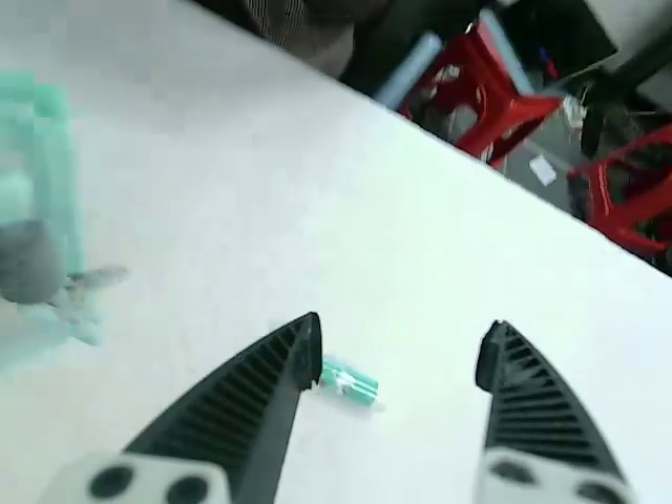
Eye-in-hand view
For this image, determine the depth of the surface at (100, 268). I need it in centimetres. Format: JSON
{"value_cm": 29.7}
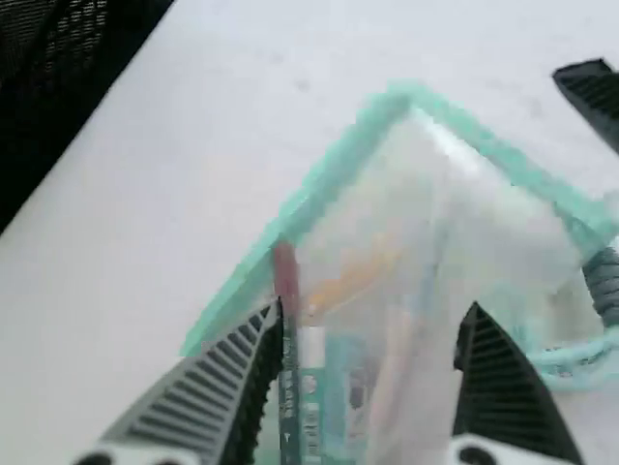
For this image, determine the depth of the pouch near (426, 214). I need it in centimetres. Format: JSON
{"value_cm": 20.0}
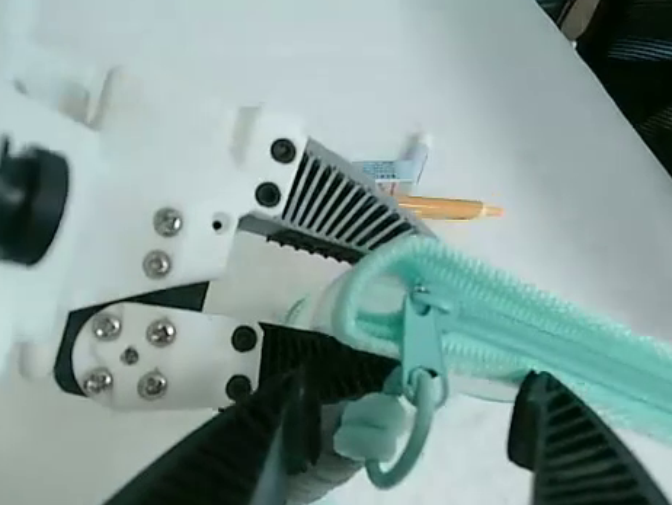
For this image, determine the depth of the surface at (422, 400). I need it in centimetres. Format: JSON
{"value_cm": 13.5}
